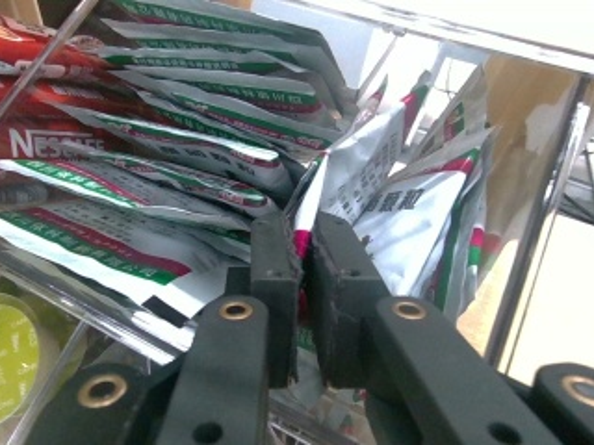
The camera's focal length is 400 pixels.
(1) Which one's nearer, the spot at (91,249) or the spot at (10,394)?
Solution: I'd say the spot at (91,249).
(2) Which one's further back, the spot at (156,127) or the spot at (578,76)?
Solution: Farther: the spot at (156,127)
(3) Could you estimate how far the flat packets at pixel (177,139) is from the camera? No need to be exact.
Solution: Around 0.12 meters.
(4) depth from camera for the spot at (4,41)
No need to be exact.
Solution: 0.10 meters from the camera.
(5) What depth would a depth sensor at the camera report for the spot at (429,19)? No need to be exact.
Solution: Its depth is about 0.10 meters.
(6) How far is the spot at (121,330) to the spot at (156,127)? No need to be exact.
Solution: I get 0.06 meters.
